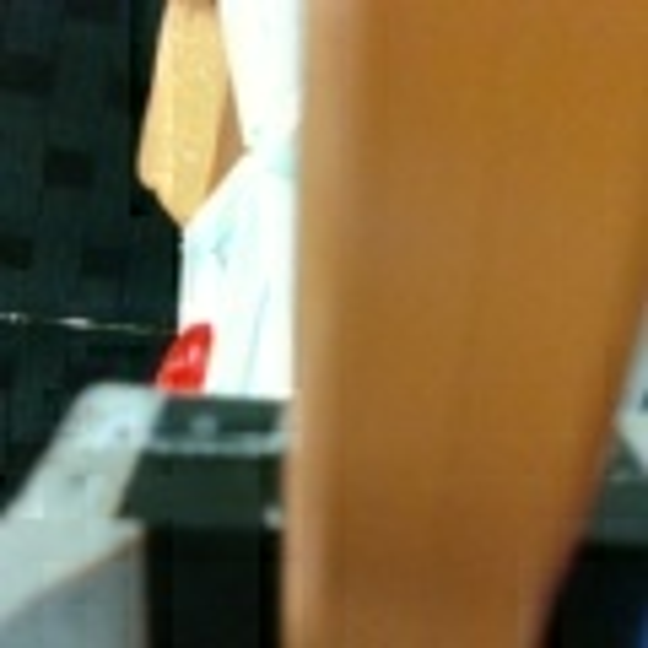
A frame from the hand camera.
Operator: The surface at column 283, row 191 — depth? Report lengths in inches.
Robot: From the viewpoint of this photo, the surface at column 283, row 191 is 8.5 in away.
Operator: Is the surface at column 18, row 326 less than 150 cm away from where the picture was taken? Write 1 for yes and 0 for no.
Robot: 1
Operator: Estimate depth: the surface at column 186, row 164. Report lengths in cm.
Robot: Relative to the camera, the surface at column 186, row 164 sits at a depth of 31.8 cm.
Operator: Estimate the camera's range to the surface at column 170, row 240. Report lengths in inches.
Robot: The surface at column 170, row 240 is at a depth of 26.7 in.
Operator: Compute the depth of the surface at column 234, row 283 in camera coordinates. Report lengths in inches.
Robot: The camera sees the surface at column 234, row 283 at a depth of 9.4 in.
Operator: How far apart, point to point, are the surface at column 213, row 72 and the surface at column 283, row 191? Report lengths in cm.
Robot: The surface at column 283, row 191 lies at a distance from the surface at column 213, row 72 of about 11.3 cm.
